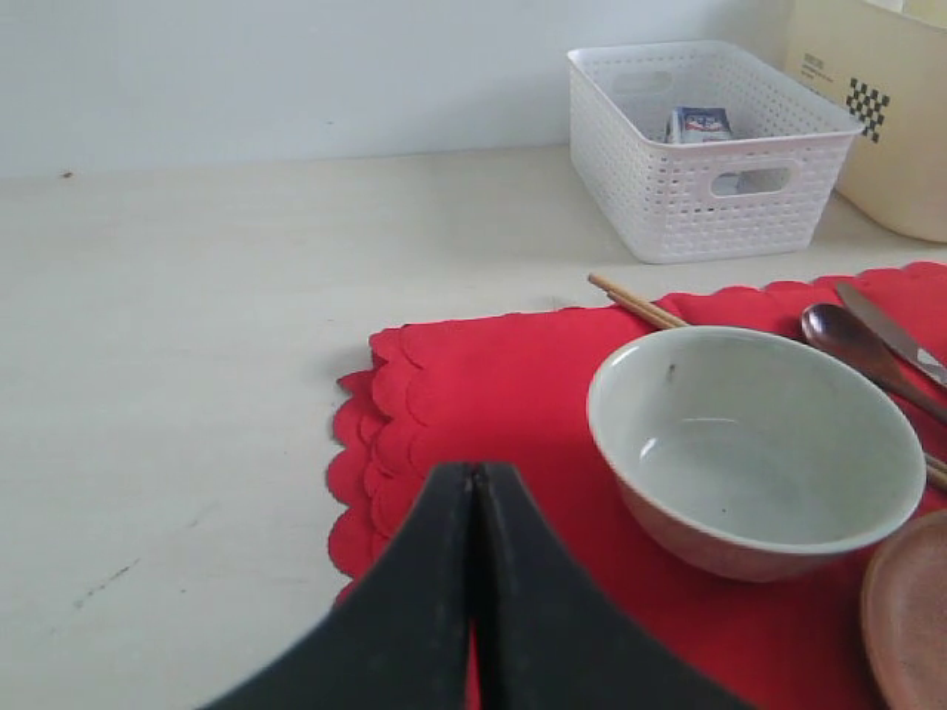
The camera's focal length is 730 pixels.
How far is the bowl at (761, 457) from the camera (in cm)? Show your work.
True size ~ 12.2 cm
Edge pixels: (621, 495), (880, 390)
Apparent size = sqrt((880 - 621)**2 + (495 - 390)**2) = 279 px
Depth = focal length * true size / apparent size = 730 * 12.2 / 279 = 31.9 cm
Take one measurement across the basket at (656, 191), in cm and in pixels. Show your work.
True size ~ 21.7 cm
Edge pixels: (572, 158), (851, 141)
Apparent size = sqrt((851 - 572)**2 + (158 - 141)**2) = 280 px
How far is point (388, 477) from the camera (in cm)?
34.5
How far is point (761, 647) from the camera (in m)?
0.276
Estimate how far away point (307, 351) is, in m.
0.432
